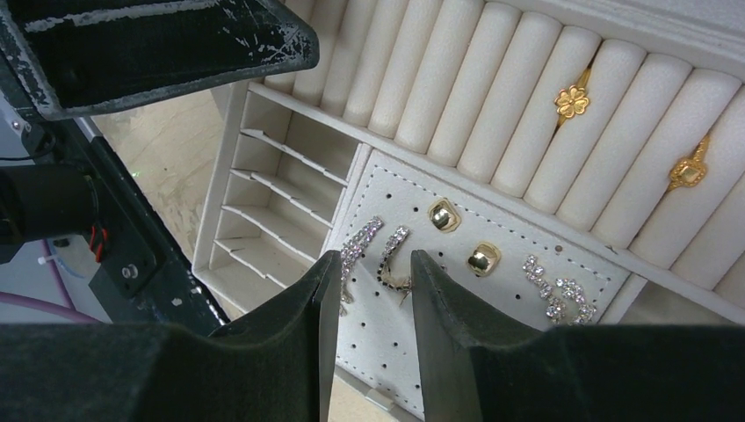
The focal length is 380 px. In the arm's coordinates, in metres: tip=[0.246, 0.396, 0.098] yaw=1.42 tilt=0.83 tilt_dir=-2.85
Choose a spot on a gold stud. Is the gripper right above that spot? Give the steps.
Gold stud: at (485, 258)
Spot straight below the gripper: (383, 251)
Error right in the picture ≈ 0.040 m
Error up in the picture ≈ 0.001 m
Picture right, in the arm's axes = (cos(yaw), sin(yaw)) = (cos(1.42), sin(1.42)) = (0.150, 0.989)
Picture up, in the arm's axes = (-sin(yaw), cos(yaw)) = (-0.989, 0.150)
Move = error right × picture right + error up × picture up = 0.040 × (0.150, 0.989) + 0.001 × (-0.989, 0.150) = (0.005, 0.040) m
New position = tip + move = (0.246, 0.396) + (0.005, 0.040) = (0.251, 0.436) m
Distance to move = √(0.005² + 0.040²) = 0.040 m
Lined up (within 0.02 m)? 0.040 ≥ 0.02, so no
